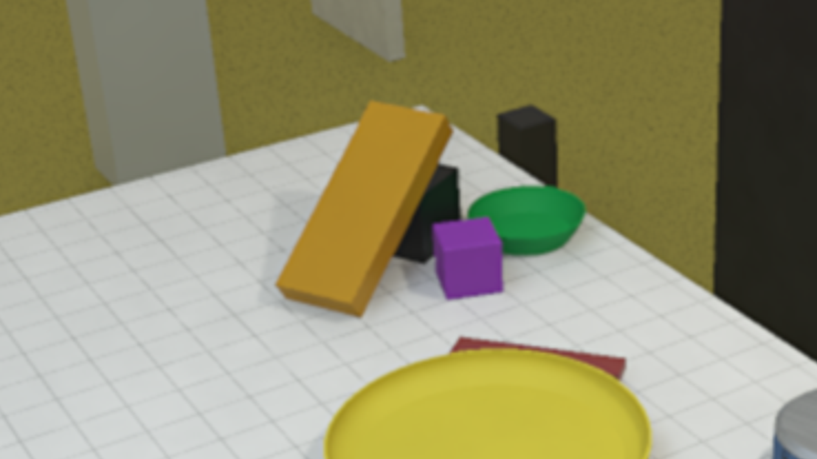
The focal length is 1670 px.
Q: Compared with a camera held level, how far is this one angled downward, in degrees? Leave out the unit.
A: 27
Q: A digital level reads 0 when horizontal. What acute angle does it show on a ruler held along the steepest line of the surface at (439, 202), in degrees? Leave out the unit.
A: 90
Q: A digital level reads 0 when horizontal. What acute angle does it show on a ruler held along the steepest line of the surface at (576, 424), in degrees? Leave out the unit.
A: 0
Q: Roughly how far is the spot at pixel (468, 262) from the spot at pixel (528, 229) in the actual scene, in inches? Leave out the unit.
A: 4.2
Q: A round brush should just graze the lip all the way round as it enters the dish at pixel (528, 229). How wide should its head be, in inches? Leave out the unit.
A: 3.4
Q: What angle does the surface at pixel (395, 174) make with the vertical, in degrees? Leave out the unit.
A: 58
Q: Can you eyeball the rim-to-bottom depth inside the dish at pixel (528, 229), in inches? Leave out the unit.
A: 0.7
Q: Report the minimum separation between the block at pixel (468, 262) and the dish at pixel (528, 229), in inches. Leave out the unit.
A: 0.3
